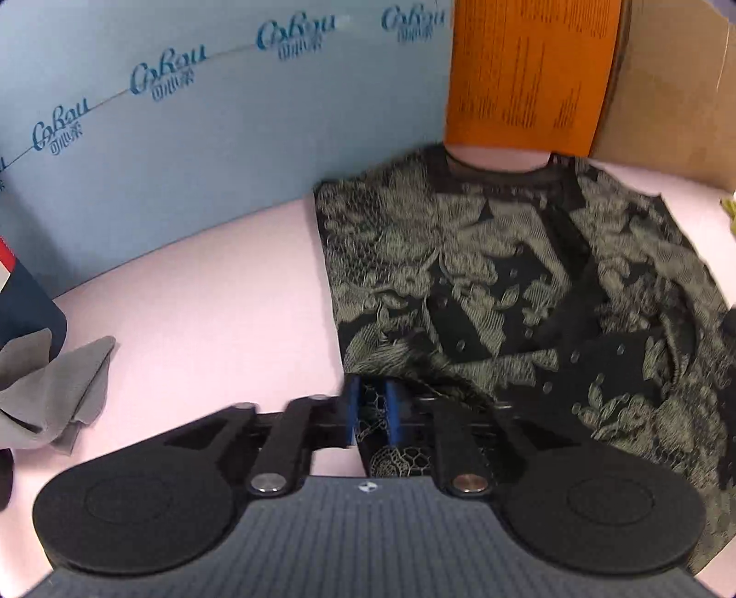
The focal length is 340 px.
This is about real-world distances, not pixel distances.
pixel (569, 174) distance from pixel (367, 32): 9 in
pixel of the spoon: no spoon in view
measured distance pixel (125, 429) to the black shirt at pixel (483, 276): 10 in
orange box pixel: (529, 69)
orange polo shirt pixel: not in this picture
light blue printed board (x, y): (207, 138)
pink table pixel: (207, 299)
